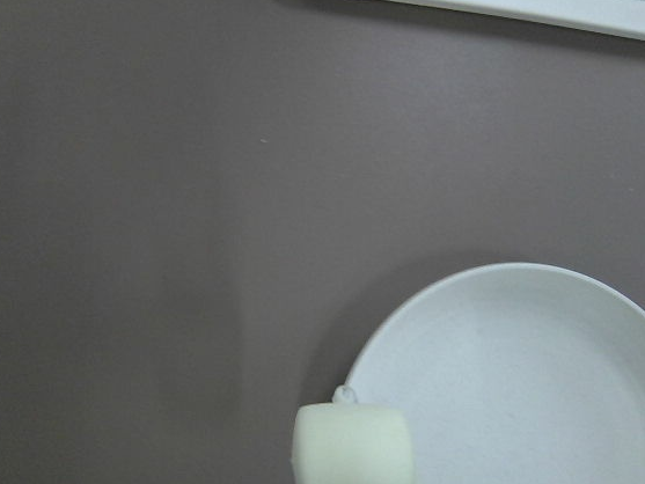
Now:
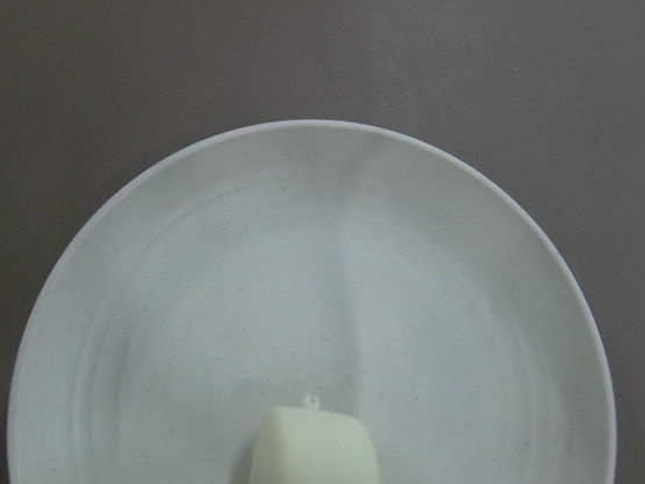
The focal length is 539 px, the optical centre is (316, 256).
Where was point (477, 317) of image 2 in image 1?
[611, 385]
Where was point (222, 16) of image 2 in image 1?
[401, 152]
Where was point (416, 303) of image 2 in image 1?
[565, 376]
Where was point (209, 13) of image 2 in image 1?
[390, 150]
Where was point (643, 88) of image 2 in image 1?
out of view
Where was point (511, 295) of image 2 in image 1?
[636, 369]
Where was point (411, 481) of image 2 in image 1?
out of view
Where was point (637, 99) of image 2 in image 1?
out of view
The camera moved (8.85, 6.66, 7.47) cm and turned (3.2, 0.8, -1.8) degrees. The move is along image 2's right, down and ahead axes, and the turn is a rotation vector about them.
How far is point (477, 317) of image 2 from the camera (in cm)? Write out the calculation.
Match in image 1: (611, 385)
Lens distortion: small
Without the rotation = (611, 385) rotated by (-3.2, -0.8, 1.8) degrees = (601, 425)
Parallax in x = 601 − 477 = 124 px
Pixels from centre = 601 − 316 = 285 px
Depth = (focal length × move right − pixels from centre × move ahead) / parallax = (539 × 8.85 − 285 × 7.47) / 124 = (4770.15 − 2128.95) / 124 = 2641.2 / 124 = 21.3 cm
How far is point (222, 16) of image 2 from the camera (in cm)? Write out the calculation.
Match in image 1: (401, 152)
Lens distortion: small
Without the rotation = (401, 152) rotated by (-3.2, -0.8, 1.8) degrees = (395, 186)
Parallax in x = 395 − 222 = 173 px
Pixels from centre = 395 − 316 = 79 px
Depth = (focal length × move right − pixels from centre × move ahead) / parallax = (539 × 8.85 − 79 × 7.47) / 173 = (4770.15 − 590.13) / 173 = 4180.02 / 173 = 24.2 cm
